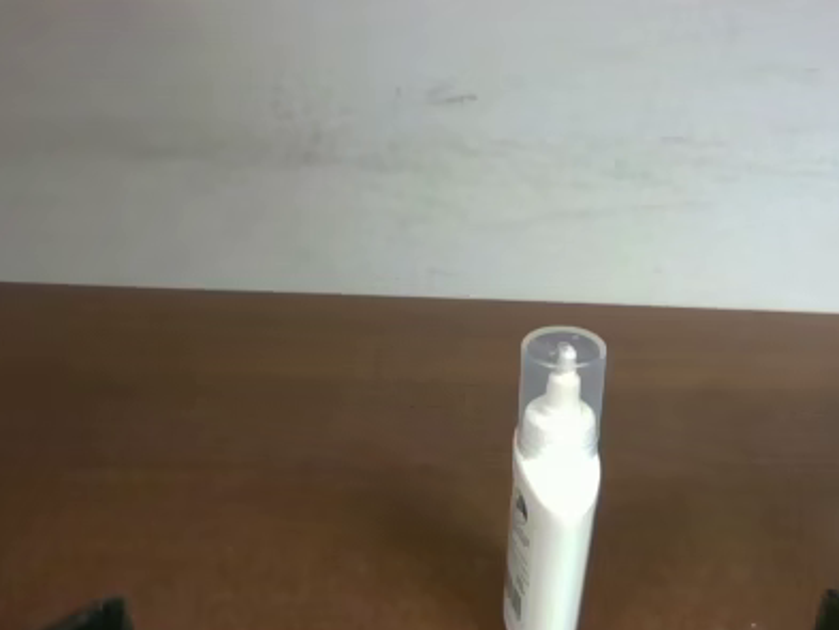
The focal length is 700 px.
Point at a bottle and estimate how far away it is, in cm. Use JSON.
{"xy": [556, 462], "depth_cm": 24.5}
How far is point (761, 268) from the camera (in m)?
0.60
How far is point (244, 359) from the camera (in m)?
0.51
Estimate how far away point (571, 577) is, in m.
0.26
